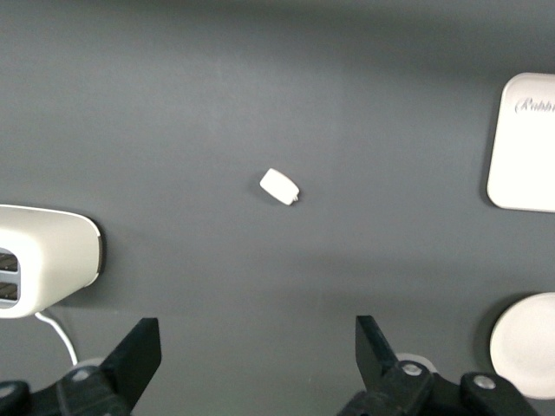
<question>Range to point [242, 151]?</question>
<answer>58.2 cm.</answer>
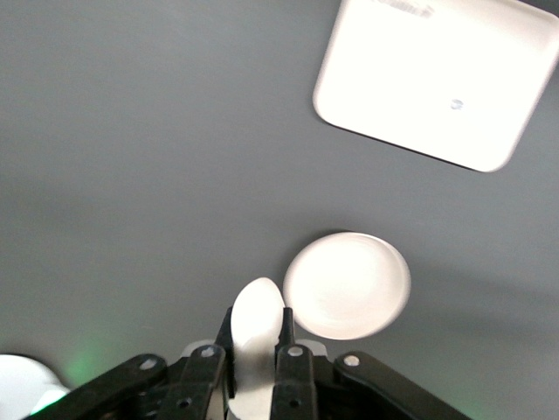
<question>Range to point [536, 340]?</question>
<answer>63.1 cm.</answer>
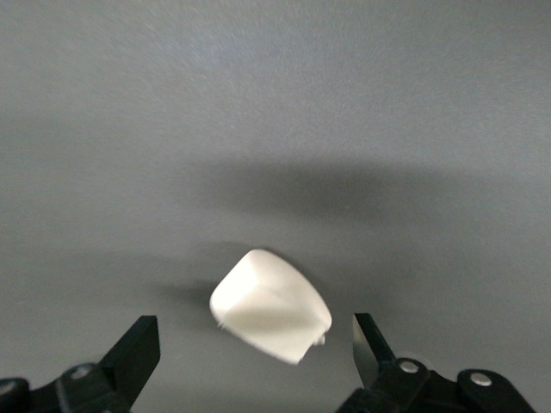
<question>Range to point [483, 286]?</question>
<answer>20.1 cm.</answer>
